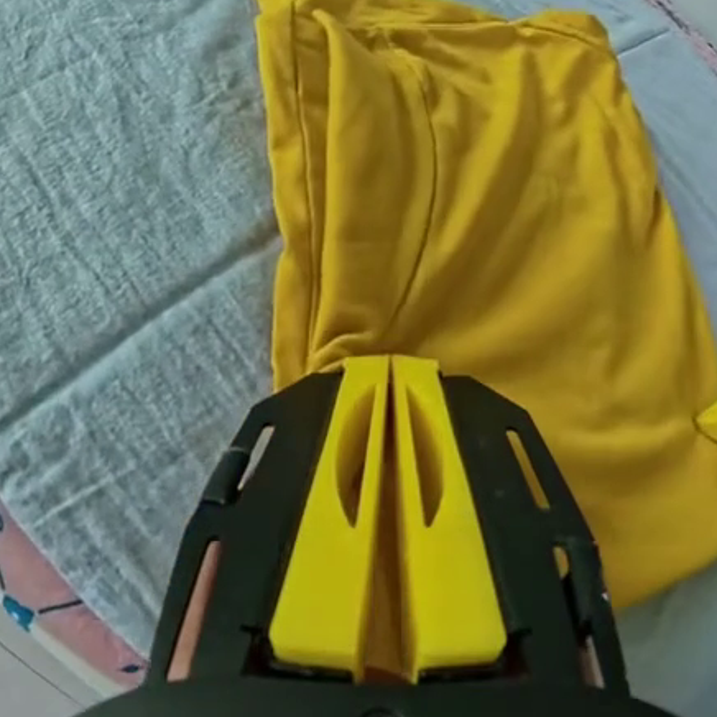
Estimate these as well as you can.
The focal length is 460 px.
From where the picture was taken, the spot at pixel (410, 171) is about 8.6 inches away.
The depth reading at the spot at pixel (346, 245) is 7.5 inches.
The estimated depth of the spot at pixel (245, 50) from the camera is 9.1 inches.
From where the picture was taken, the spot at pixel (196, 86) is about 8.3 inches away.
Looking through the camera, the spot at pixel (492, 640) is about 2.3 inches away.
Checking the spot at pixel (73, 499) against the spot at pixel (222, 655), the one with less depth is the spot at pixel (222, 655).
